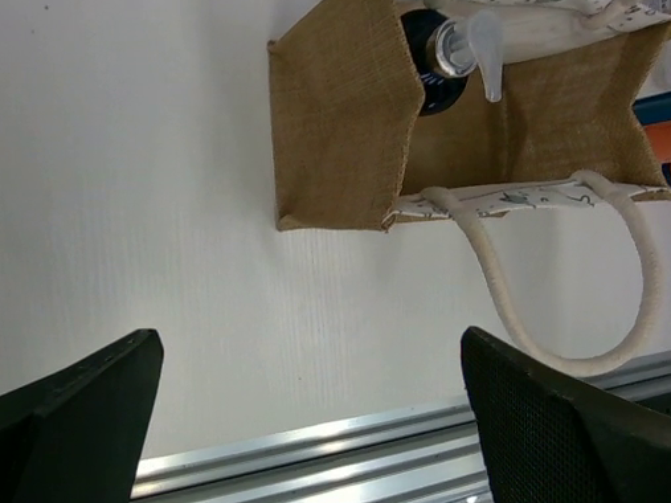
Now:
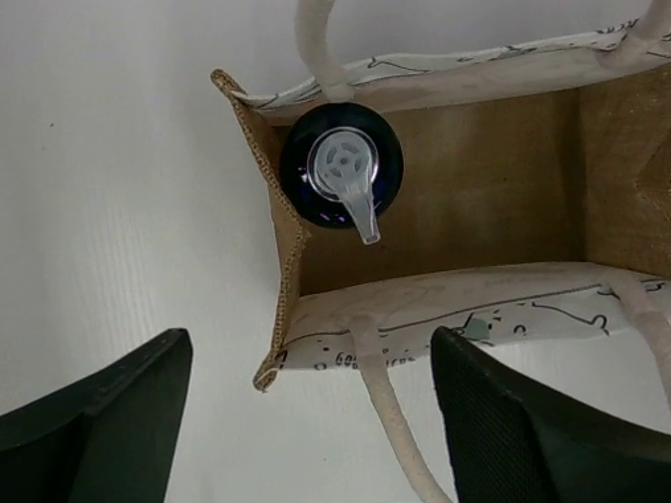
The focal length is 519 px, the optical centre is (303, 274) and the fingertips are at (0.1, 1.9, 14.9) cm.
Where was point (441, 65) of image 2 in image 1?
out of view
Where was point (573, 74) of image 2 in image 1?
[536, 43]
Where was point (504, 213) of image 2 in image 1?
[450, 161]
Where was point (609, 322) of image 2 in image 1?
[591, 199]
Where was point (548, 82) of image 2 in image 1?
[510, 50]
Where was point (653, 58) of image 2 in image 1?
[604, 31]
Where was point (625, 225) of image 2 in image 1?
[559, 158]
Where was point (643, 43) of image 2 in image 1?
[620, 8]
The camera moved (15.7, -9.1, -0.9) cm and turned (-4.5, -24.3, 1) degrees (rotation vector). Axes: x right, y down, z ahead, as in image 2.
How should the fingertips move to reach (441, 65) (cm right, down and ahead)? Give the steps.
Same point in image 1: out of view, so can't triangulate
Depth ~ 20.7 cm
Right of the camera = (x - centre x) * depth / focal length = (441 - 303) * 20.7 / 519 = 5.5 cm
Down from the camera = (y - centre y) * depth / focal length = (65 - 274) * 20.7 / 519 = -8.3 cm
From the fingertips = (right, down, depth) - fingertips = (5.5, -8.3, 20.7) - (0.1, 1.9, 14.9) = (5.4, -10.2, 5.8) cm
If I closed now, would that point be between the fingertips? no
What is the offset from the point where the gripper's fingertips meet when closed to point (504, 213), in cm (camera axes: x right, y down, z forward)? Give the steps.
Same point in image 1: (450, 161)
Lens distortion: small
With the camera's turn undone = (450, 161) rotated by (4.5, 24.3, -1) degrees = (745, 75)
Parallax in x = 745 - 504 = 241 px
Pixels from centre = 745 - 303 = 442 px
Depth = (focal length * move right - pixels from centre * move ahead) / parallax = (519 * 15.7 - 442 * (-0.9)) / 241 = (8148.3 - (-397.8)) / 241 = 8546.1 / 241 = 35.5 cm
Right of the camera ~ 13.9 cm
Down from the camera ~ -4.2 cm
From the fingertips = (right, down, depth) - fingertips = (13.9, -4.2, 35.5) - (0.1, 1.9, 14.9) = (13.8, -6.1, 20.6) cm
If I closed now, would that point be between the fingertips? no
